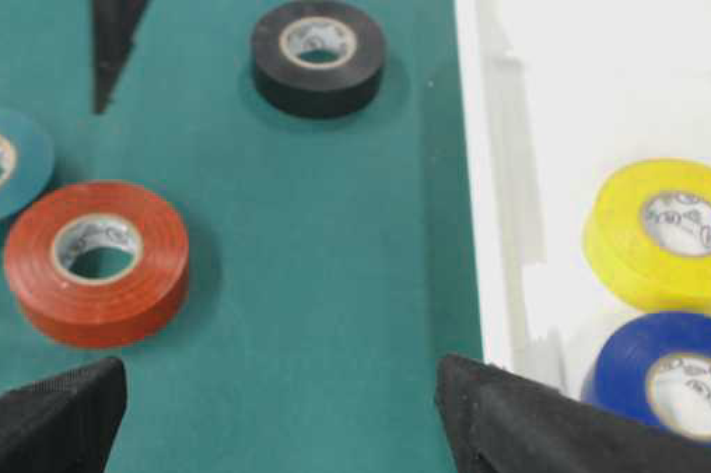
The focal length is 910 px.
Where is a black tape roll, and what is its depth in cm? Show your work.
Pixel: (303, 31)
Endpoints: (254, 58), (384, 58)
Apparent size = 384 − 254 = 130 px
Physical size ≈ 6.1 cm
Depth = focal length × physical size ÷ apparent size = 910 × 6.1 ÷ 130 = 42.7 cm
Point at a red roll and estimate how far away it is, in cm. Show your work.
Pixel: (112, 311)
Endpoints: (4, 265), (186, 265)
Apparent size = 186 − 4 = 182 px
Physical size ≈ 7.1 cm
Depth = focal length × physical size ÷ apparent size = 910 × 7.1 ÷ 182 = 35.5 cm
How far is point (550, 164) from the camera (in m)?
0.419
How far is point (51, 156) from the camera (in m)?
0.392
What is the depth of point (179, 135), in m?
0.422
